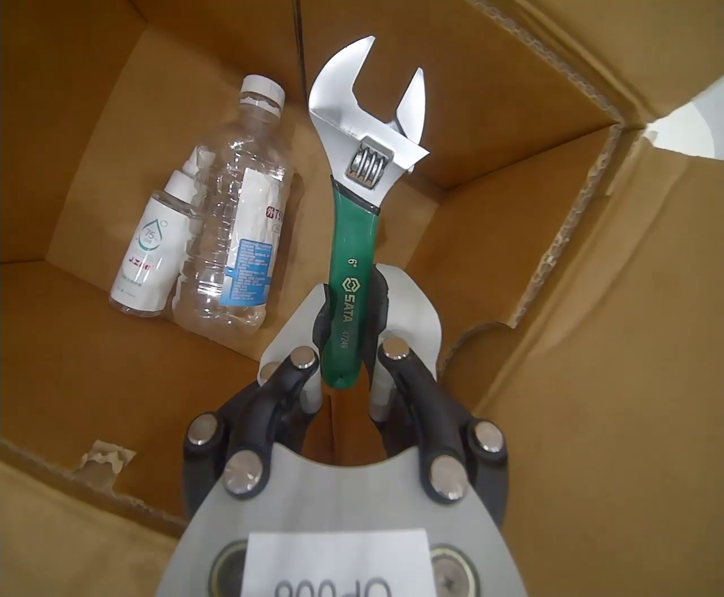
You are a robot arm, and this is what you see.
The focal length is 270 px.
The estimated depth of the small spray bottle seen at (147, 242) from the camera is nineteen centimetres.
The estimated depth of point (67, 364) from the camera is fourteen centimetres.
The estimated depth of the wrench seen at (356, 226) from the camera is eleven centimetres.
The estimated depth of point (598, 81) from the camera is nine centimetres.
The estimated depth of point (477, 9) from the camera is eight centimetres.
